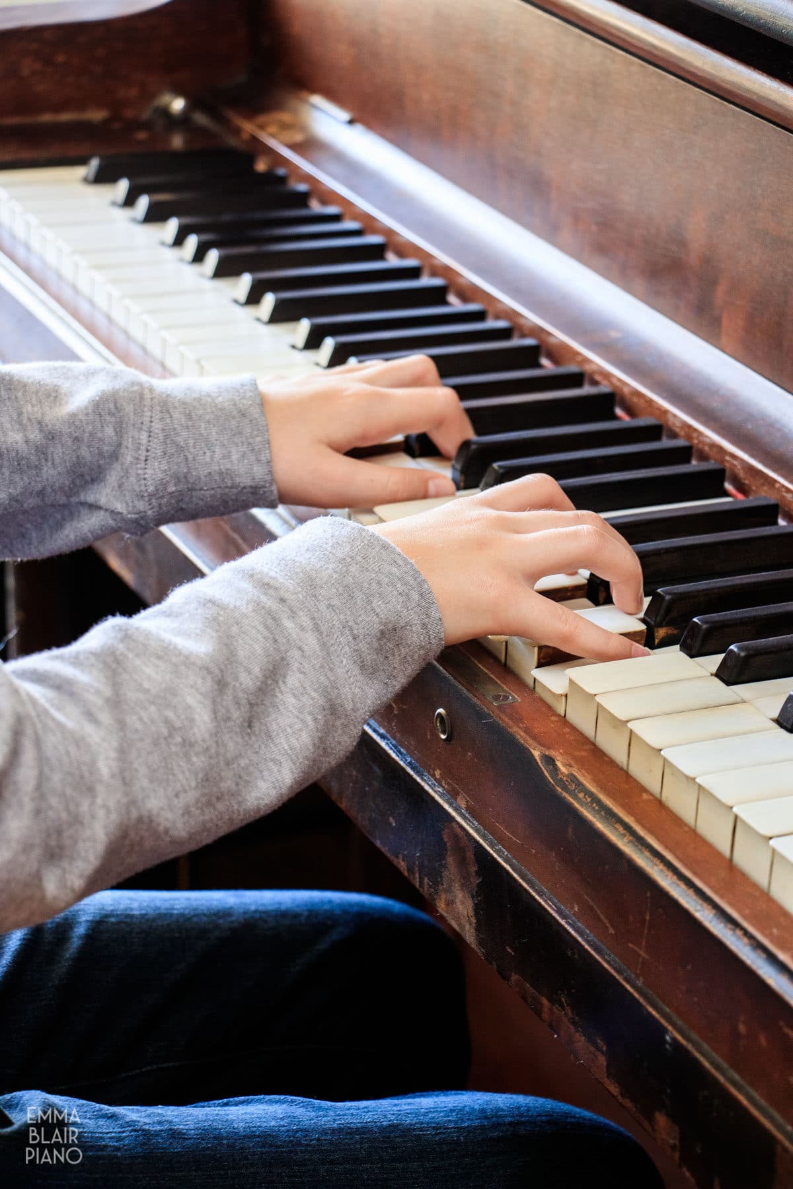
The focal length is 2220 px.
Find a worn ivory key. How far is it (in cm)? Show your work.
Pixel: (653, 707)
Endpoints: (595, 732), (721, 683)
Apparent span = sqrt((721 - 595)**2 + (732 - 683)**2) = 135 px
Actual span ~ 4.5 cm
Depth = focal length * actual span / apparent span = 2220 * 4.5 / 135 = 74.0 cm
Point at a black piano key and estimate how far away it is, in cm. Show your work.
Pixel: (547, 444)
Endpoints: (452, 465), (661, 425)
Apparent span = sqrt((661 - 452)**2 + (465 - 425)**2) = 213 px
Actual span ~ 8.8 cm
Depth = focal length * actual span / apparent span = 2220 * 8.8 / 213 = 91.7 cm
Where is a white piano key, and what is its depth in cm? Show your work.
Pixel: (681, 735)
Endpoints: (628, 765), (754, 707)
Apparent span = sqrt((754 - 628)**2 + (765 - 707)**2) = 139 px
Actual span ~ 4.5 cm
Depth = focal length * actual span / apparent span = 2220 * 4.5 / 139 = 71.9 cm
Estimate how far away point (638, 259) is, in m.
0.990
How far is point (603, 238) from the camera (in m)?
1.014
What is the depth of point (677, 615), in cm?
78.2
